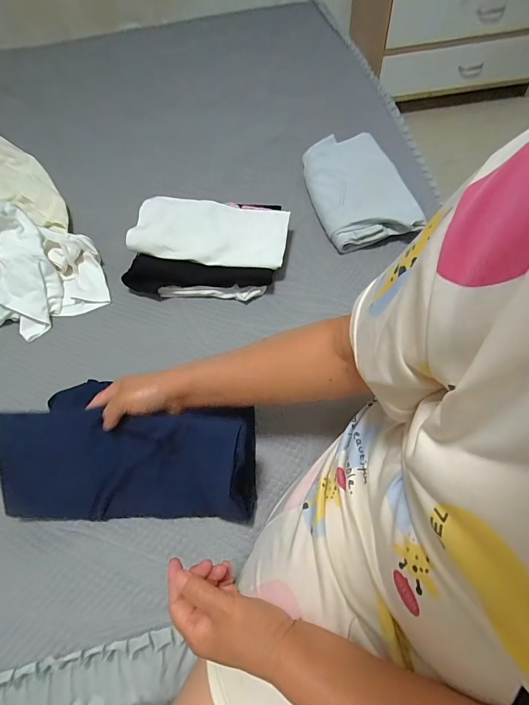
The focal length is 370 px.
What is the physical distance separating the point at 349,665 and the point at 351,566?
0.08 metres

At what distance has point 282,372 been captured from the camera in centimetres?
41.3

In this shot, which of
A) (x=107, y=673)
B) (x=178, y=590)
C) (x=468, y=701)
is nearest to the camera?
(x=468, y=701)

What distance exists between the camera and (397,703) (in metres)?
0.28

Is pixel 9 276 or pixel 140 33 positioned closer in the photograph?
pixel 9 276

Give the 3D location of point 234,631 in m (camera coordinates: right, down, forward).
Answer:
(-0.026, 0.239, 0.317)

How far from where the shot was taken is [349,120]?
98.3cm

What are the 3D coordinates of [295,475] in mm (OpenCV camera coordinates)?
(44, 174, 523)

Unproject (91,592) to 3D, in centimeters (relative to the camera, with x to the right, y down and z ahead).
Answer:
(-21.9, 30.3, 46.7)

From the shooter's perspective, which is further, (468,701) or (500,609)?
(468,701)

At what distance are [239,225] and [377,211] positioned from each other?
0.826 feet

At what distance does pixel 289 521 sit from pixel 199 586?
13.1 centimetres

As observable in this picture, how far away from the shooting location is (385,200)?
0.68m

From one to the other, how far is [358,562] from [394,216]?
553mm

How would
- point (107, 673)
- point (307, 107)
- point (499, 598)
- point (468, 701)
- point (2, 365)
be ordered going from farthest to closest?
point (307, 107) → point (2, 365) → point (107, 673) → point (468, 701) → point (499, 598)

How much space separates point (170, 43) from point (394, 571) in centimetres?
131.4

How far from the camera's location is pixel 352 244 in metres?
0.68

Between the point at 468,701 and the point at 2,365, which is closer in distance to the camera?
the point at 468,701

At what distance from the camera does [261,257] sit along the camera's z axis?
0.64 m

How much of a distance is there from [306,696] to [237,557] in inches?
7.46

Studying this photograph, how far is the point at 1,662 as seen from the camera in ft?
1.42

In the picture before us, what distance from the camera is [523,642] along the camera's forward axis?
0.743 feet

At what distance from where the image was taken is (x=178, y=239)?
0.65 metres
